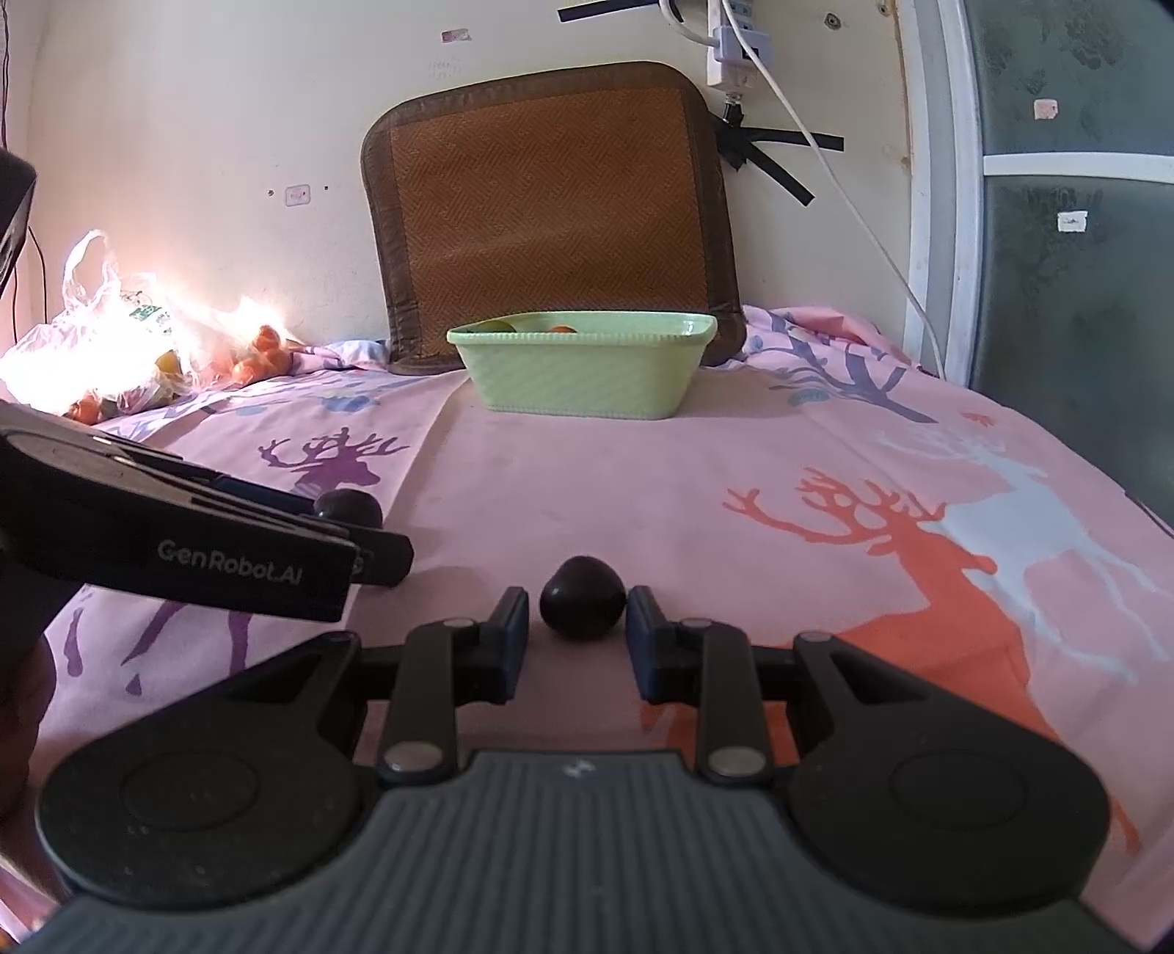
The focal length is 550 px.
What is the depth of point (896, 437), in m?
0.290
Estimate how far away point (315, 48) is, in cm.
44.8
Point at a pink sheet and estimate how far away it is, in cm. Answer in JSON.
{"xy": [821, 485], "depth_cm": 23.8}
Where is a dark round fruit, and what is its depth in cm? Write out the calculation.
Position in the image: (585, 597)
Edges: (557, 633), (610, 567)
Size in the image = sqrt((610 - 557)**2 + (633 - 567)**2) = 85 px
Physical size ~ 2.3 cm
Depth = focal length * physical size / size in the image = 550 * 2.3 / 85 = 14.9 cm
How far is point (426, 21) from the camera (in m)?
0.448
